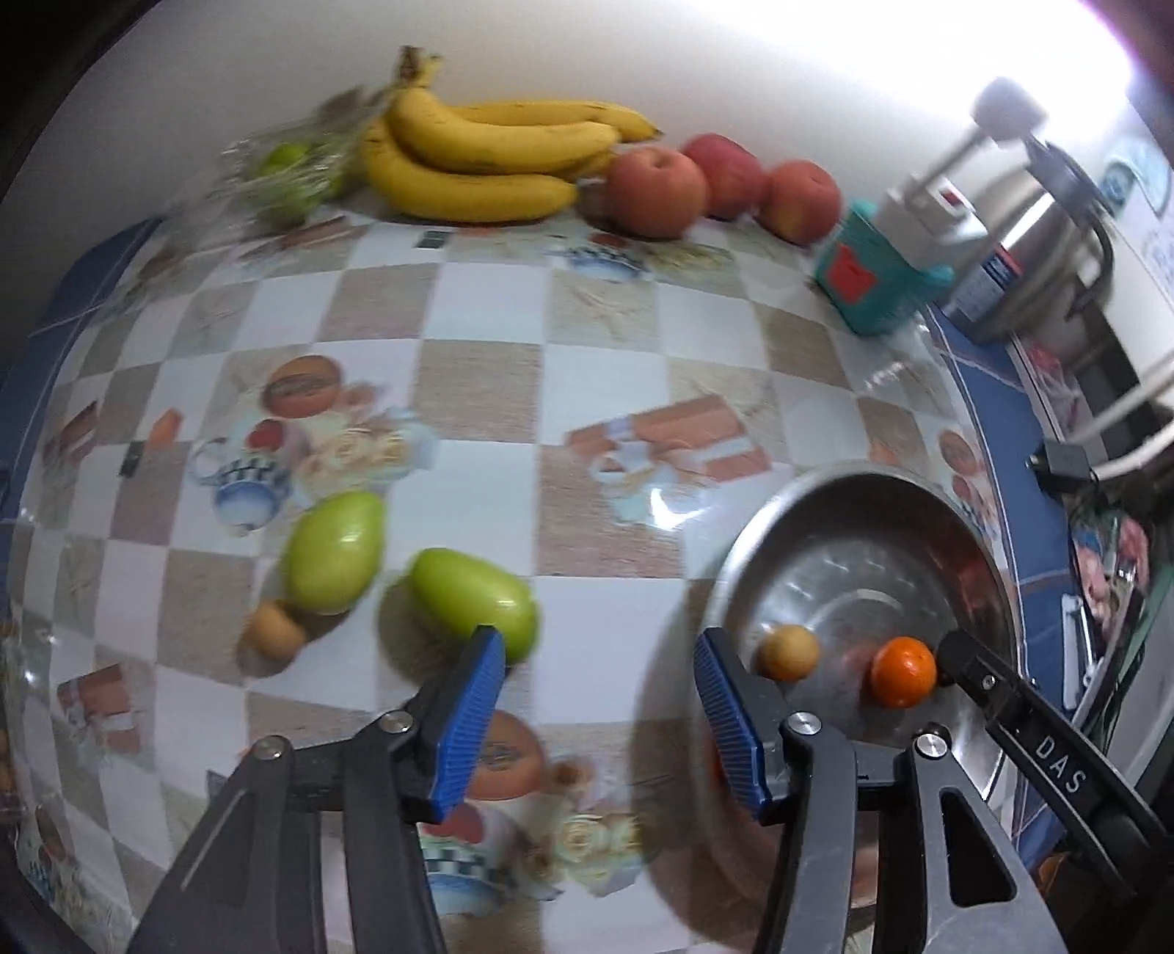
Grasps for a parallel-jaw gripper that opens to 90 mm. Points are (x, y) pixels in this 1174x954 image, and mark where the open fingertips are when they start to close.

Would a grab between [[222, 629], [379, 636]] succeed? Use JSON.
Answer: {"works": false, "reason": "slips"}

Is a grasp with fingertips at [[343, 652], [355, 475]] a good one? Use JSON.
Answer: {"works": true}

